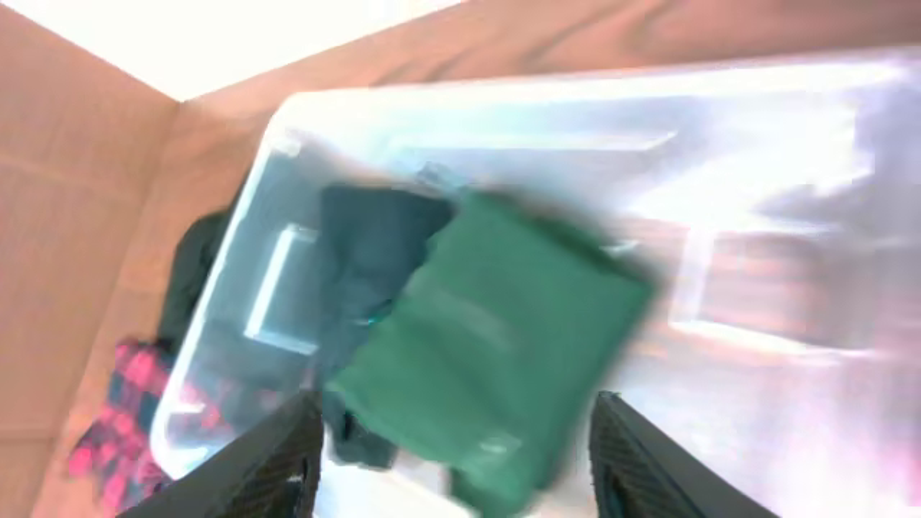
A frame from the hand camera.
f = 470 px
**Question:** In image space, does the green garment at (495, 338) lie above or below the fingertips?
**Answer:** above

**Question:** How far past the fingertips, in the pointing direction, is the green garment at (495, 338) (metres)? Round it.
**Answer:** 0.17 m

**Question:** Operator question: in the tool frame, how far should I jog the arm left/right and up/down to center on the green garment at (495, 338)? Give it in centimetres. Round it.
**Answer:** right by 2 cm and down by 9 cm

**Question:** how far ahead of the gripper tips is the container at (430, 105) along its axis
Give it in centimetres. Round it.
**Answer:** 23 cm

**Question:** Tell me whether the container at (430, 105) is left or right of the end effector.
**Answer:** left

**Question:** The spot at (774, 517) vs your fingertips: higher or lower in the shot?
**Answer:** lower

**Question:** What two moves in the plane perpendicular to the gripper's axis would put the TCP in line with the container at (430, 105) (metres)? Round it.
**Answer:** left by 0.02 m and up by 0.04 m

